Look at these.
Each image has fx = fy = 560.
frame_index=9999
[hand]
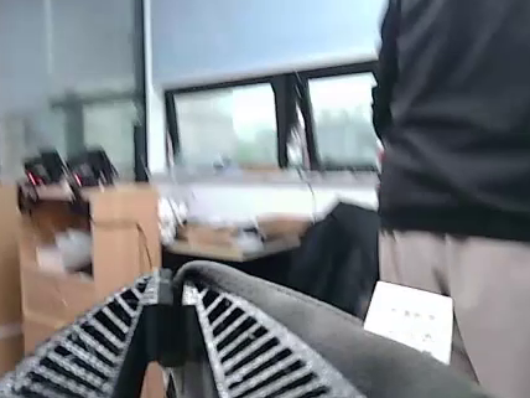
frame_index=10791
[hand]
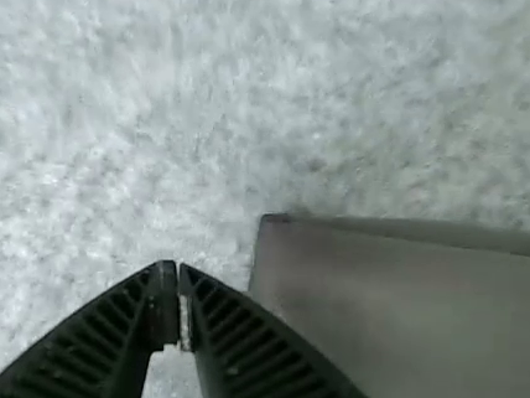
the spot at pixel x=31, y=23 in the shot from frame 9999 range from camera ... 9.4 ft
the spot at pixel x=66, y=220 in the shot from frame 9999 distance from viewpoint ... 6.8 ft
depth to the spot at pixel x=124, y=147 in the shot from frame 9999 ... 10.6 ft
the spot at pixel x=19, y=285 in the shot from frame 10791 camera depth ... 0.5 ft
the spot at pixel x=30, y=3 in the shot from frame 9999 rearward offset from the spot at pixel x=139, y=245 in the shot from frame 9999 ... 3.3 ft
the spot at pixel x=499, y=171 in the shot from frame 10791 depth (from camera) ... 0.5 ft
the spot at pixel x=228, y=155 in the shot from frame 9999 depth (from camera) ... 9.7 ft
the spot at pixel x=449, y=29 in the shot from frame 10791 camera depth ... 0.5 ft
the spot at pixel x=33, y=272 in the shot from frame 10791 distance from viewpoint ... 0.5 ft
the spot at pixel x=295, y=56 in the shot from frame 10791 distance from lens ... 0.5 ft
